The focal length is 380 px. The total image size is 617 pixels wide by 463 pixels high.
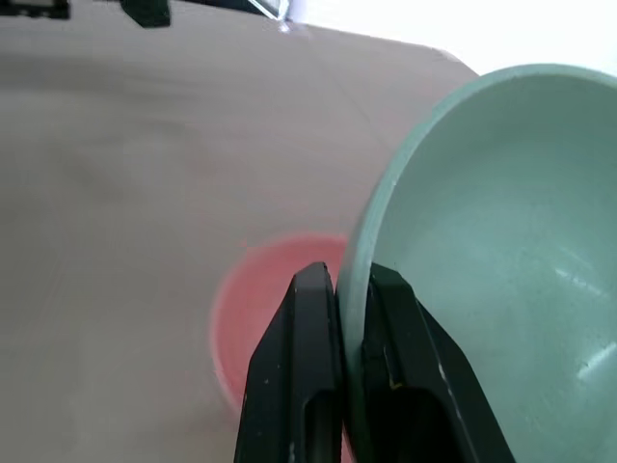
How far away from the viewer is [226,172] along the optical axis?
32.1cm

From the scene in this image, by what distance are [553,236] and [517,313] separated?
0.03 metres

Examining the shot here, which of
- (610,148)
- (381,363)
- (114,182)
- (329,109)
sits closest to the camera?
(381,363)

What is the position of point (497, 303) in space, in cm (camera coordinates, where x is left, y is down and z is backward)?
(-6.6, 2.4, -12.9)

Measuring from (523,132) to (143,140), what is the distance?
29.3 centimetres

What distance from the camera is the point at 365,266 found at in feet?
0.23

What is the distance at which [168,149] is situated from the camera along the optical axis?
32.1cm

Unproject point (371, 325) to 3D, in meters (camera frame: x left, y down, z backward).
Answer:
(-0.012, 0.017, -0.069)

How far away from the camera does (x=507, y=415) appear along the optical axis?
122 mm

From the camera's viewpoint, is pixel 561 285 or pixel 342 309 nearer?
pixel 342 309

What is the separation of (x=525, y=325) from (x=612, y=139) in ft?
0.21

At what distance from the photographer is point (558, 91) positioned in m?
0.10

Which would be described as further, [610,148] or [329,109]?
[329,109]

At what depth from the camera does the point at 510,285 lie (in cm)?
13.1

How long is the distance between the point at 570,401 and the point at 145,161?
302 mm

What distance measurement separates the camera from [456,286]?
123 mm

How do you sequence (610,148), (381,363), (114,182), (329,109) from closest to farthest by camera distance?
(381,363) → (610,148) → (114,182) → (329,109)

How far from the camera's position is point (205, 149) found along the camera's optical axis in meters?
0.34

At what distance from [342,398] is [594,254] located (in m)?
0.12

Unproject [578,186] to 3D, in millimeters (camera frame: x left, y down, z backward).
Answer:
(-94, -15, -128)

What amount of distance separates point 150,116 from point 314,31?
0.39 meters

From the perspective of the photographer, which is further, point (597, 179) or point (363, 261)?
point (597, 179)

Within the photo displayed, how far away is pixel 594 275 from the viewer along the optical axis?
0.13 meters
